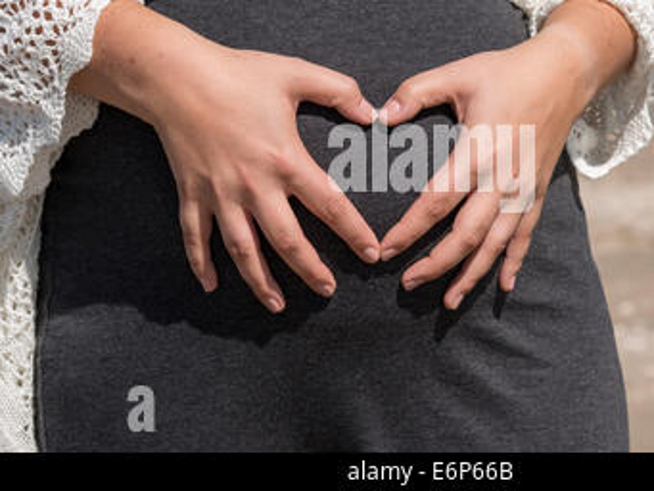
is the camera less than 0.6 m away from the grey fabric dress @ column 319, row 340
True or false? False
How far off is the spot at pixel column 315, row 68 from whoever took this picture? 1.27 m
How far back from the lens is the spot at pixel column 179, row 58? 1.25 m
